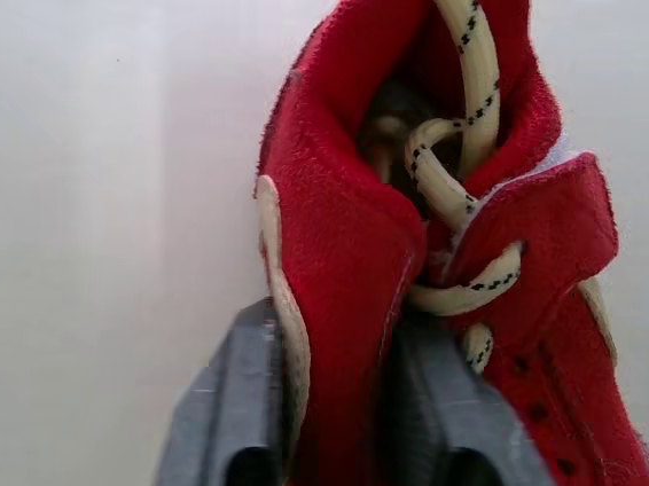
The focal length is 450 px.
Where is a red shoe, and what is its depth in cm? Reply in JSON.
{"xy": [520, 240], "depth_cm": 7.2}
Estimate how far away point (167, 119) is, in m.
0.11
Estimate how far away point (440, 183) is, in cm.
7.4
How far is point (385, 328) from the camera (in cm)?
7.0
